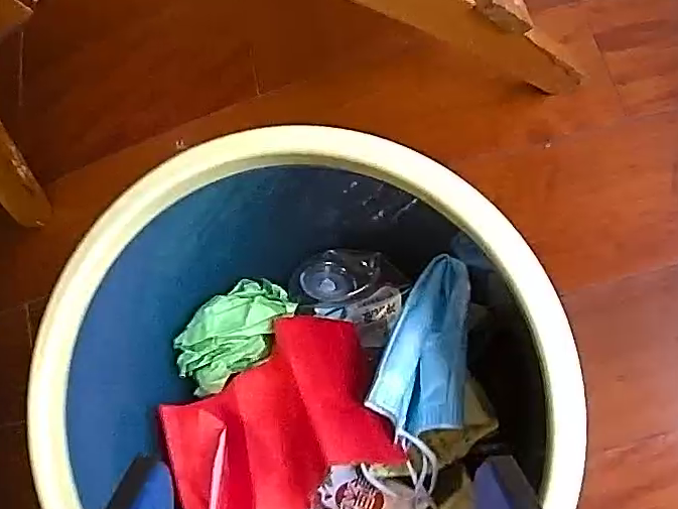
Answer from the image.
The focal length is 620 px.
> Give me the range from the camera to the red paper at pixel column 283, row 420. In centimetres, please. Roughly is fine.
about 31 centimetres
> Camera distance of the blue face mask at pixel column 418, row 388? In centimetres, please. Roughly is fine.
about 28 centimetres
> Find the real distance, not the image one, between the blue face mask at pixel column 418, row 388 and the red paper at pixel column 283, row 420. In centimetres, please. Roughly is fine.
about 7 centimetres
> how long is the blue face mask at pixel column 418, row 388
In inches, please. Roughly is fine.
about 3 inches
